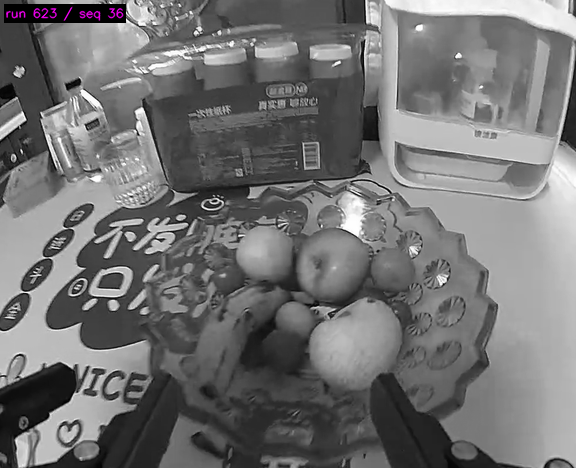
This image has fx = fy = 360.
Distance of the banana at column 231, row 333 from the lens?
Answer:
24.4cm.
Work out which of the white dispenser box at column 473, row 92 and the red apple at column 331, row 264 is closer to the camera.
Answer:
The red apple.
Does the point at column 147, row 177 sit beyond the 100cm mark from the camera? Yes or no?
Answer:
No.
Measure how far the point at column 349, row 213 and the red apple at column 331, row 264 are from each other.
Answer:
9.1cm.
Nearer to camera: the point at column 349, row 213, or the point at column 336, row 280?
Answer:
The point at column 336, row 280.
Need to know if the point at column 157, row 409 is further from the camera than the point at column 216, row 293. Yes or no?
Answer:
No.
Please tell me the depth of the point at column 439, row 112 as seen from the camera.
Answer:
40.3cm.
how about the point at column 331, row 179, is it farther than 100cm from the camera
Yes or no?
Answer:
No.
